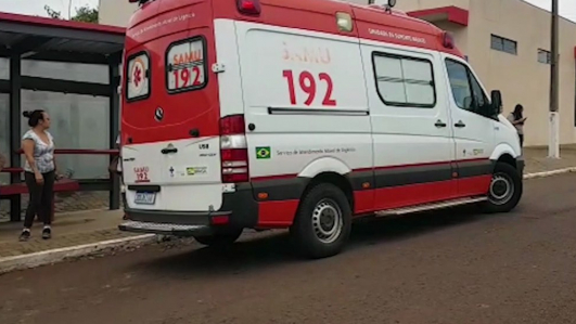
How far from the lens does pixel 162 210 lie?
6.69 m

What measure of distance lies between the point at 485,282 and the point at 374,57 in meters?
2.95

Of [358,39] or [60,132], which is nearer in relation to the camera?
[358,39]

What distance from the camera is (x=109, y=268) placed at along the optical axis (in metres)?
7.14

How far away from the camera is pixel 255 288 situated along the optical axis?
5804 millimetres

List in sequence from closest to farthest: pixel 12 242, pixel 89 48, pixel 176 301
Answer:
1. pixel 176 301
2. pixel 12 242
3. pixel 89 48

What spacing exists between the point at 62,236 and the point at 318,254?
359 centimetres

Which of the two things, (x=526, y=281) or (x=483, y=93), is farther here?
(x=483, y=93)

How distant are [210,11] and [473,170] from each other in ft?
14.3

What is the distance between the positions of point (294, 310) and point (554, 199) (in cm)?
718

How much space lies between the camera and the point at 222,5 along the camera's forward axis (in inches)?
245

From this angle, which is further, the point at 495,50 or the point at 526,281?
the point at 495,50

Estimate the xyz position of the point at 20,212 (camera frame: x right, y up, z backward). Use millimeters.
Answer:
(-3922, -746, -9877)

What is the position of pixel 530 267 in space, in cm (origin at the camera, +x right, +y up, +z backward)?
(227, -98, -606)

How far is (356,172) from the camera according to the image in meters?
7.12

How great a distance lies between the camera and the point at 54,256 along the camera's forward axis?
24.5ft

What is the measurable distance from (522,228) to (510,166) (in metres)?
1.60

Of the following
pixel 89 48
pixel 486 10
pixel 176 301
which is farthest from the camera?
pixel 486 10

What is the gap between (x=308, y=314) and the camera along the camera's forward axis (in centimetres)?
493

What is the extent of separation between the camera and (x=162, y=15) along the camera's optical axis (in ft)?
22.5

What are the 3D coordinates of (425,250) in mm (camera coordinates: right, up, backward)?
(1473, -951, -6996)

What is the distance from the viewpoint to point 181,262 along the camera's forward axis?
7.21 m

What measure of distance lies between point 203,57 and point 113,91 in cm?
526
